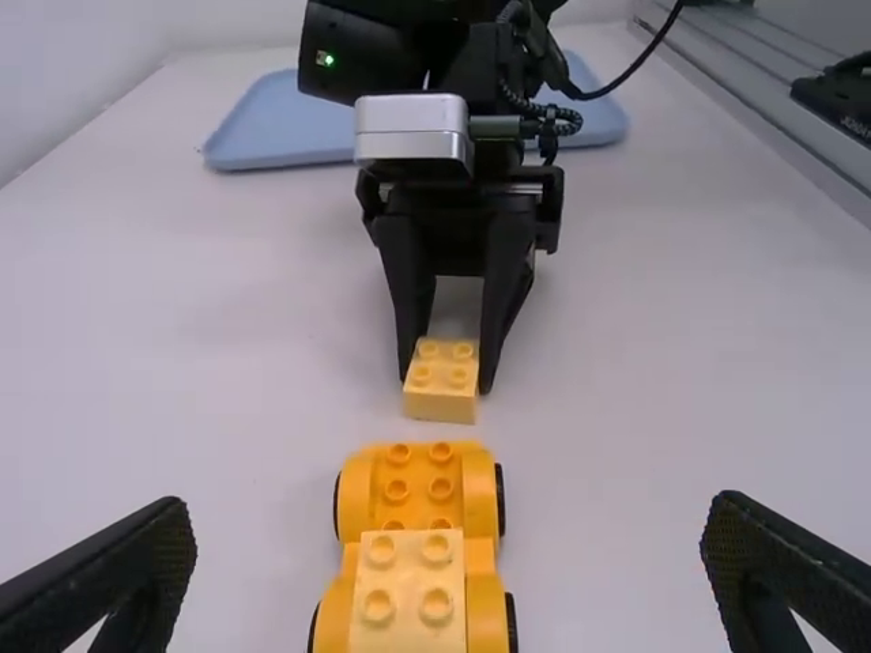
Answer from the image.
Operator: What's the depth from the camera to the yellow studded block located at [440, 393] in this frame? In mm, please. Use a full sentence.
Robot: From the viewpoint of this photo, the yellow studded block located at [440, 393] is 233 mm away.
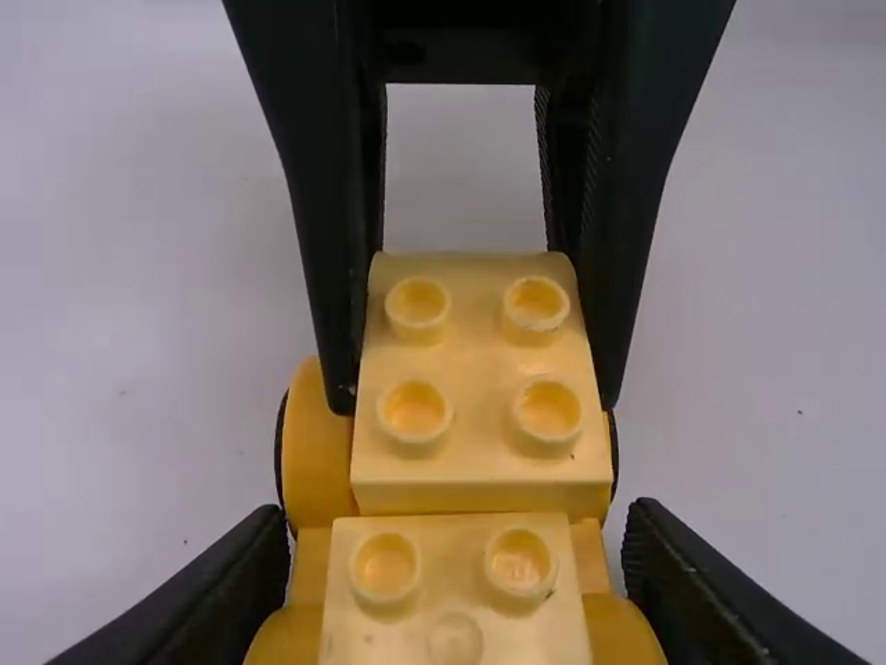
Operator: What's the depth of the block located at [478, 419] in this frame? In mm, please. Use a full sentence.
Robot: From the viewpoint of this photo, the block located at [478, 419] is 70 mm away.
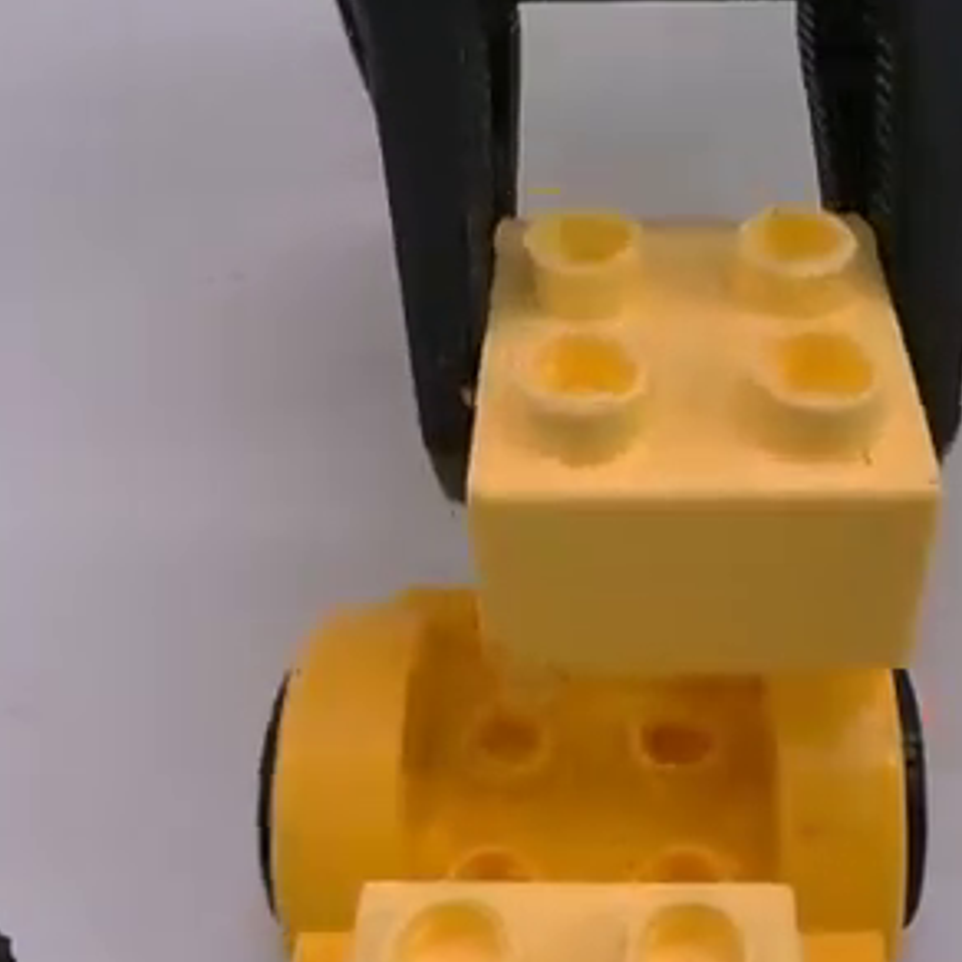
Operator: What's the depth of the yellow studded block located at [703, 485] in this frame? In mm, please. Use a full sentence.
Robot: From the viewpoint of this photo, the yellow studded block located at [703, 485] is 90 mm away.
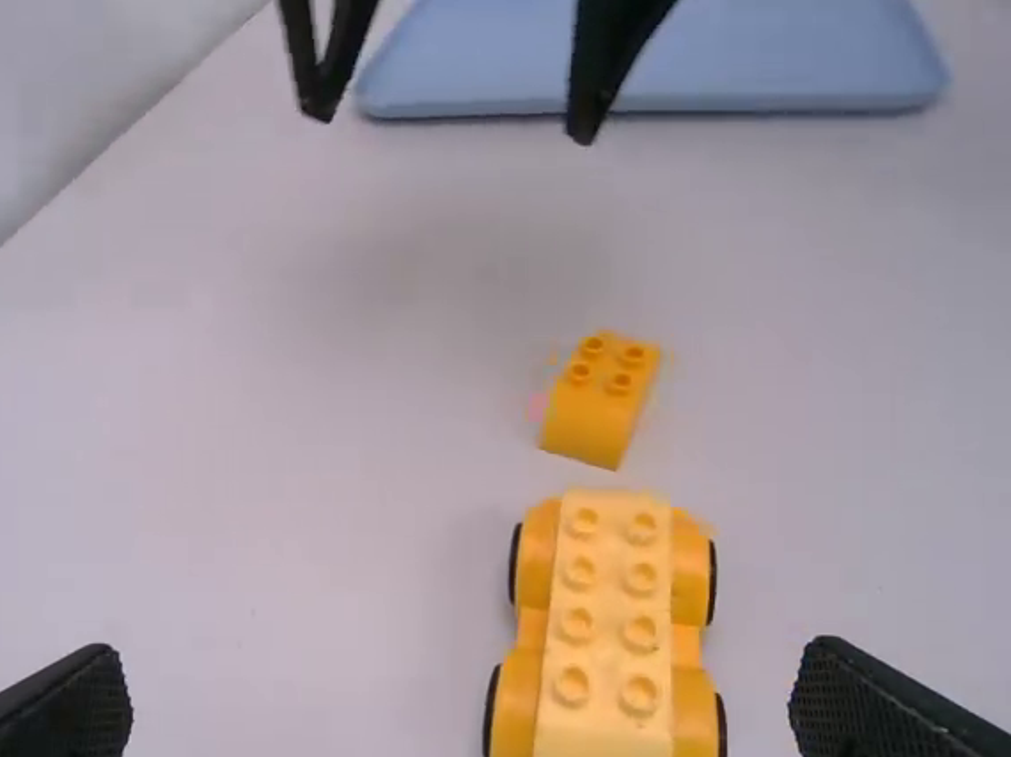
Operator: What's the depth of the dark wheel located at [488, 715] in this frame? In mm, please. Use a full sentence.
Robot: From the viewpoint of this photo, the dark wheel located at [488, 715] is 181 mm away.
